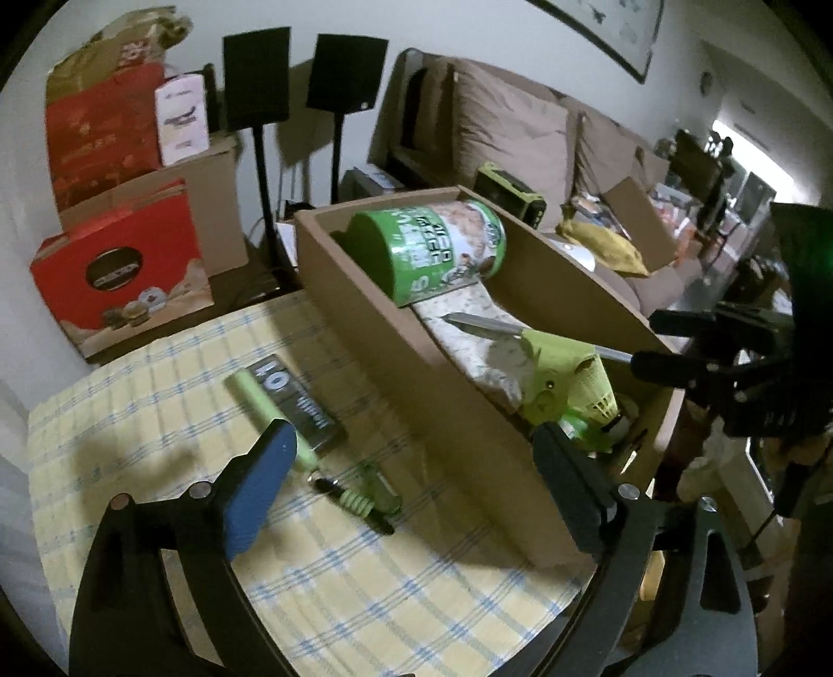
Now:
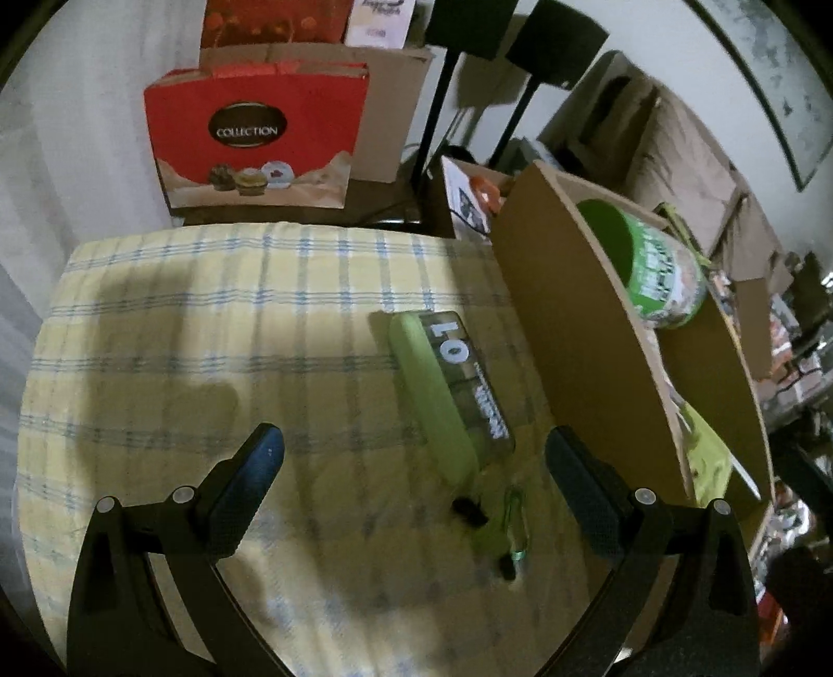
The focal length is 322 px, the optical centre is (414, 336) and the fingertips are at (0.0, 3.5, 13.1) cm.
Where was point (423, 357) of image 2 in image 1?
[256, 394]
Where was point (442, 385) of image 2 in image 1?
[273, 406]
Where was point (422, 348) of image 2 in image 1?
[253, 388]
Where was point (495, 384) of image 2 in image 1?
[323, 392]
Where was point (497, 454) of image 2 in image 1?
[331, 440]
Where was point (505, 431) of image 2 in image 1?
[331, 421]
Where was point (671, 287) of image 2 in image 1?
[450, 245]
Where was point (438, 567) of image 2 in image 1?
[327, 539]
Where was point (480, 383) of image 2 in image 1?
[301, 395]
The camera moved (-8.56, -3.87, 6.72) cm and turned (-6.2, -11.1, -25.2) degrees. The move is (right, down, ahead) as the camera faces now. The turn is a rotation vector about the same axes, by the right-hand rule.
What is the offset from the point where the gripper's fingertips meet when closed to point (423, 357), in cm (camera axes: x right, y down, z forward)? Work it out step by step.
Match in image 1: (256, 394)
Lens distortion: too large to triangulate
Depth by eye ≈ 17.7 cm
Right of the camera = (x - centre x) × depth / focal length = (423 - 414) × 17.7 / 322 = 0.5 cm
Down from the camera = (y - centre y) × depth / focal length = (357 - 336) × 17.7 / 322 = 1.2 cm
Offset = (right, down, depth) - fingertips = (0.5, 1.2, 17.7) - (0.0, 3.5, 13.1) = (0.5, -2.3, 4.6) cm
Between the fingers? no
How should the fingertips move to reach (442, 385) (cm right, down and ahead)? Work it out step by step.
Match in image 1: (273, 406)
Lens distortion: too large to triangulate
Depth by eye ≈ 17.3 cm
Right of the camera = (x - centre x) × depth / focal length = (442 - 414) × 17.3 / 322 = 1.5 cm
Down from the camera = (y - centre y) × depth / focal length = (385 - 336) × 17.3 / 322 = 2.6 cm
Offset = (right, down, depth) - fingertips = (1.5, 2.6, 17.3) - (0.0, 3.5, 13.1) = (1.5, -0.9, 4.2) cm
Between the fingers? no
